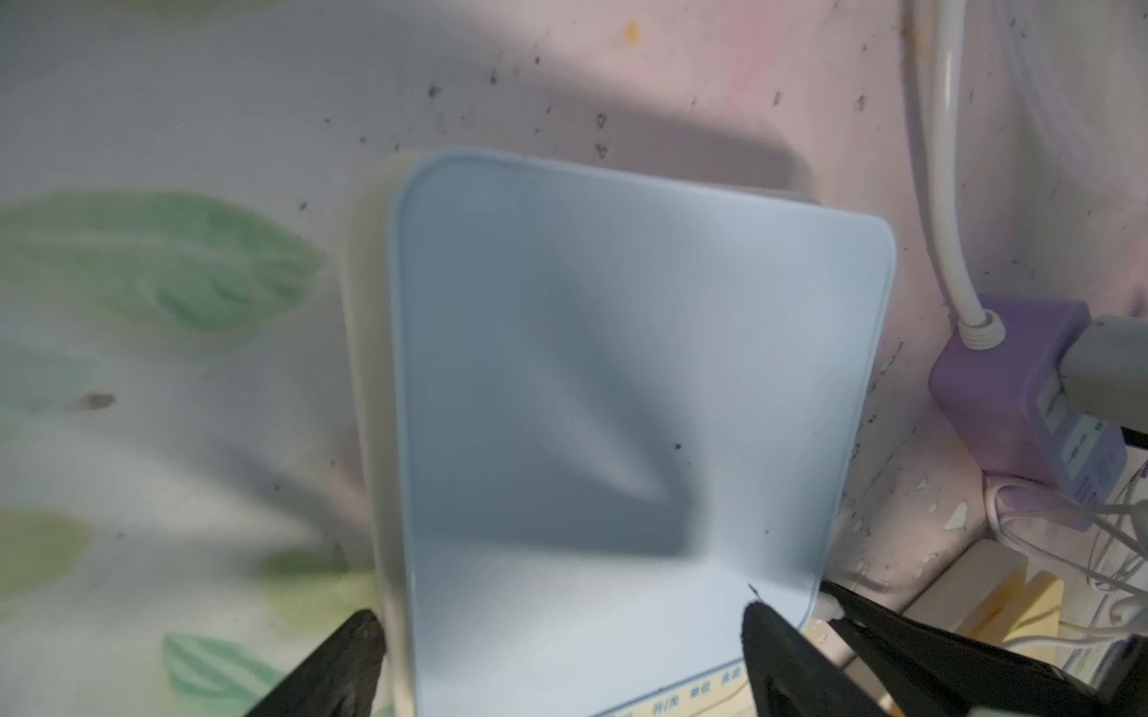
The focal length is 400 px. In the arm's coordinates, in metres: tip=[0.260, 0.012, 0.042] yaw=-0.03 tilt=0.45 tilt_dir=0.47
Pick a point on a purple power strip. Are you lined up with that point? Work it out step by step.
Purple power strip: pixel (998, 392)
Where the gripper would land: (520, 532)
Error right in the image ≈ 0.200 m
Error up in the image ≈ 0.027 m
Image right, in the arm's axes = (cos(yaw), sin(yaw)) = (cos(-0.03), sin(-0.03)) = (1.000, -0.030)
Image up, in the arm's axes = (-sin(yaw), cos(yaw)) = (0.030, 1.000)
Move = error right · image right + error up · image up = 0.200 · (1.000, -0.030) + 0.027 · (0.030, 1.000) = (0.201, 0.021) m
New position = tip + move = (0.260, 0.012) + (0.201, 0.021) = (0.461, 0.033) m
Distance to move = √(0.201² + 0.021²) = 0.202 m
Lined up (within 0.02 m)? 0.202 ≥ 0.02, so no
